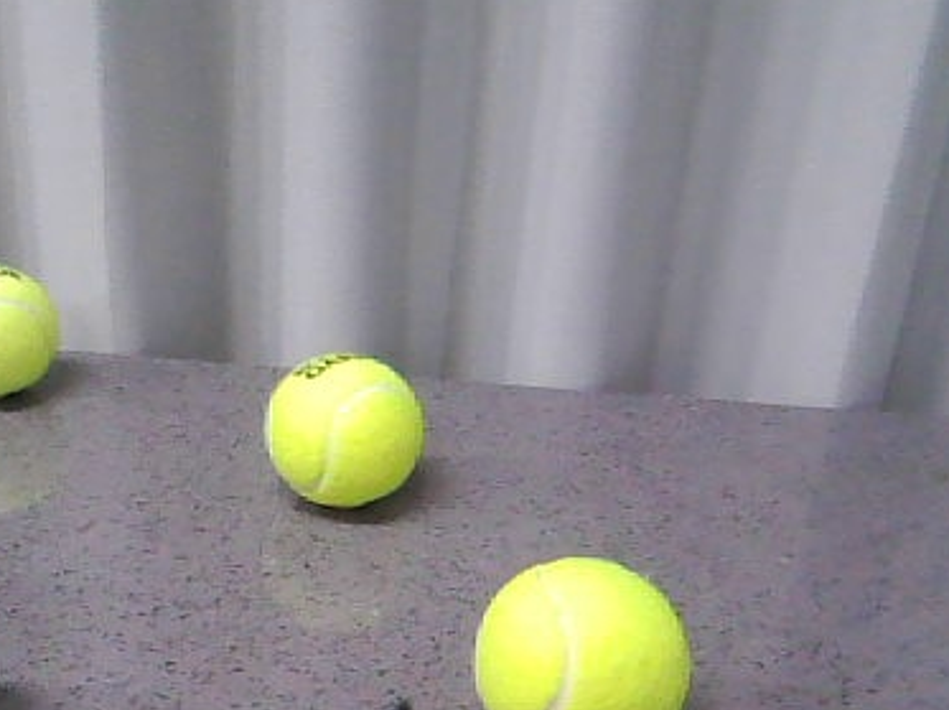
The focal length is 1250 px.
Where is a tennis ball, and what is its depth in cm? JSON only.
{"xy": [581, 642], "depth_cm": 36.8}
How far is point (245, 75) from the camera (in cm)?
64.4
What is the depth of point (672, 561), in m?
0.52
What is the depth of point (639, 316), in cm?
68.2
